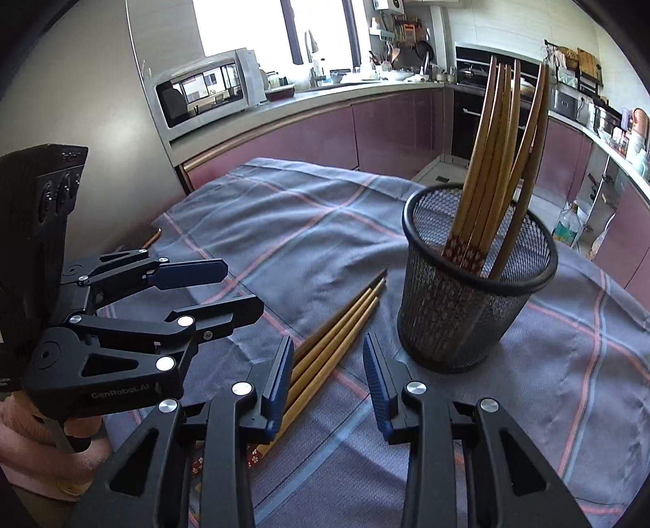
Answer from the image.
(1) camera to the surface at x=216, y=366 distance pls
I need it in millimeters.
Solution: 179
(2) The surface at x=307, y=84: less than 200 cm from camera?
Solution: yes
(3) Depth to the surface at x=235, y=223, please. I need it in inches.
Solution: 12.2
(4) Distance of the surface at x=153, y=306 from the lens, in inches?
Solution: 9.2
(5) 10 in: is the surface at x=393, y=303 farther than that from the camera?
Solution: no
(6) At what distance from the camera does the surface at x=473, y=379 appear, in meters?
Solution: 0.141
